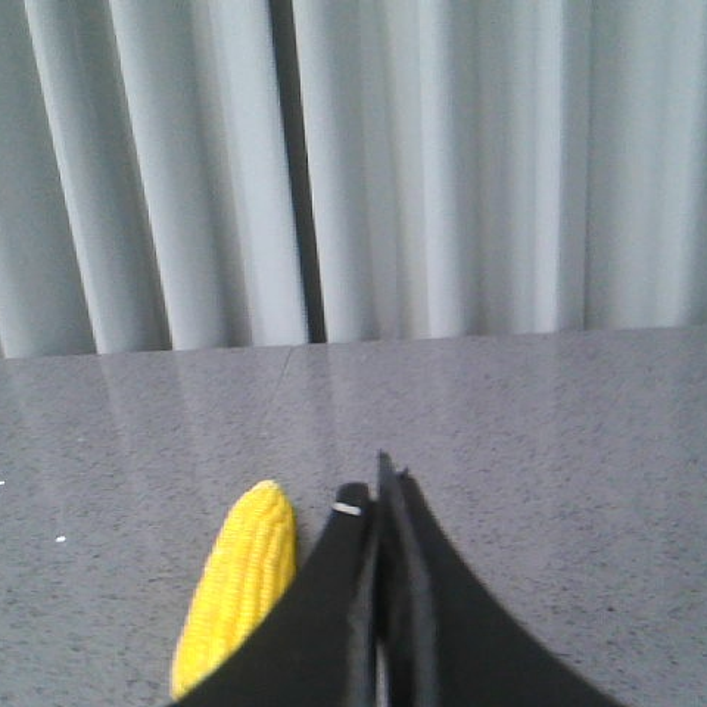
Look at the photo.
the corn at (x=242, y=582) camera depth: 369mm
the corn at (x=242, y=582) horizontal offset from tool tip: left: 68mm
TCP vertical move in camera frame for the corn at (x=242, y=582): down
